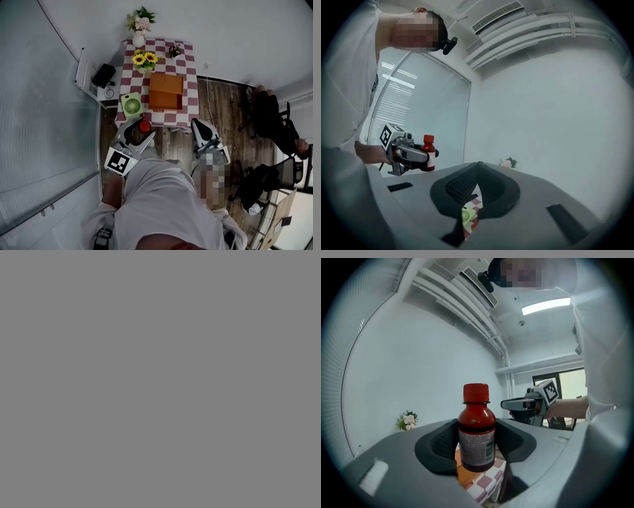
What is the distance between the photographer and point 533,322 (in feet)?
5.326

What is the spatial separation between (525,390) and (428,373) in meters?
2.609

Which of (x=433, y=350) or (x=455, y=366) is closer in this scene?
(x=433, y=350)

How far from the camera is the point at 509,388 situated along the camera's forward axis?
235.7 centimetres

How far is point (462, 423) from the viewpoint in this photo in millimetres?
87

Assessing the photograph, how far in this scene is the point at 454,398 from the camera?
106.7 centimetres

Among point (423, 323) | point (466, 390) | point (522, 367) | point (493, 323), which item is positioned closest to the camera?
point (466, 390)

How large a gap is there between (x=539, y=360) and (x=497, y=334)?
135.3cm

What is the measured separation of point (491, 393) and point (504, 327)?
220.9 centimetres

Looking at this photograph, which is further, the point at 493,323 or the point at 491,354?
the point at 491,354

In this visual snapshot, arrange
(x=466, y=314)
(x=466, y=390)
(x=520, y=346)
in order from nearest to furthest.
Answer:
1. (x=466, y=390)
2. (x=466, y=314)
3. (x=520, y=346)

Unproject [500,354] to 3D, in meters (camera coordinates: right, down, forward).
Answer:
(0.822, -1.018, 2.565)

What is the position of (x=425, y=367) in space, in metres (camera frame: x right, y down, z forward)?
(-0.642, -0.188, 0.783)

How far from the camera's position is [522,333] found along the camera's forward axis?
7.156ft

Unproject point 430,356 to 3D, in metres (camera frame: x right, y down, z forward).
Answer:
(-0.623, -0.336, 0.841)

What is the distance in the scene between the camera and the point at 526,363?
1878 mm

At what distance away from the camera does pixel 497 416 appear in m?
2.186

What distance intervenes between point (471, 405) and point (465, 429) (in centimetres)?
3.1

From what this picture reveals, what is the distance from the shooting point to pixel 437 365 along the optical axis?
91.5 cm

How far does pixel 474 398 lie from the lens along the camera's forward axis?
9.1 cm

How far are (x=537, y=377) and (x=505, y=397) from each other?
52.24 inches

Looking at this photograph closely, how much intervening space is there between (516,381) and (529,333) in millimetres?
1900

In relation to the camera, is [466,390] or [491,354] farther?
[491,354]
